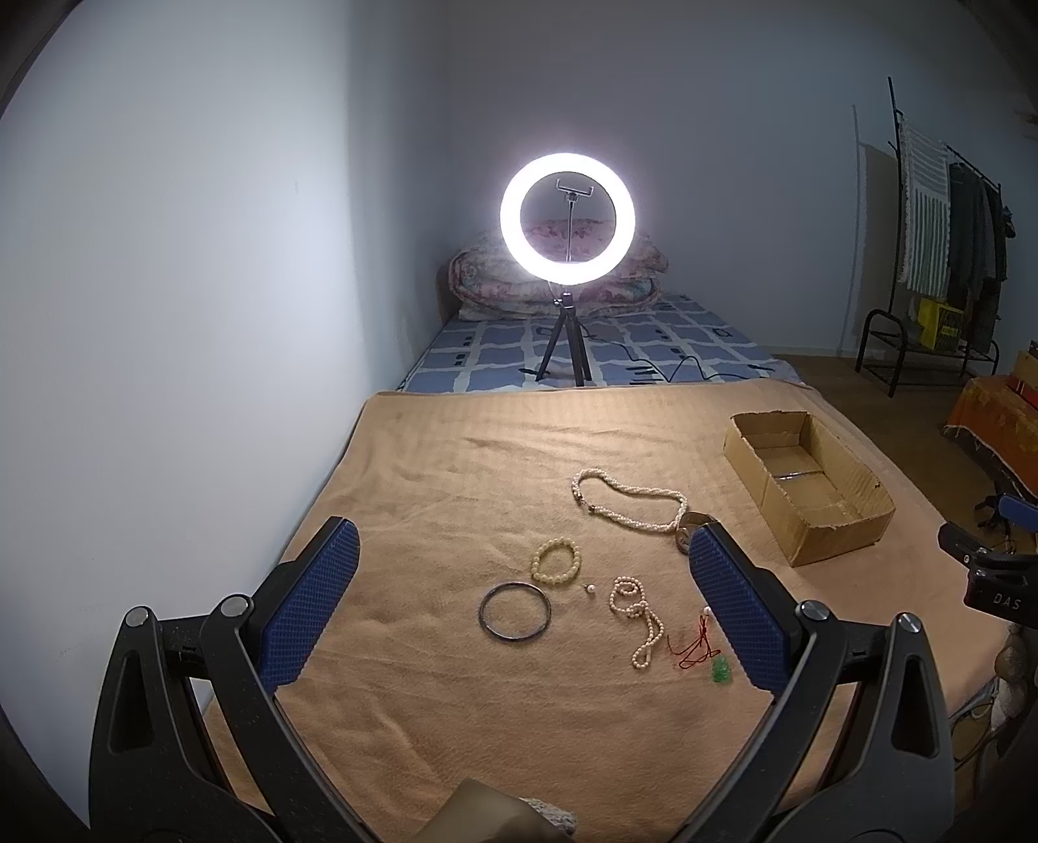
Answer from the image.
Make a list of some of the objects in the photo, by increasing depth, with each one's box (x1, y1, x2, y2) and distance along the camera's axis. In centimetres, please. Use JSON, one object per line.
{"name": "pearl necklace", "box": [609, 576, 664, 669], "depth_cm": 37.9}
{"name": "cardboard box", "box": [724, 411, 895, 566], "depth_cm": 43.5}

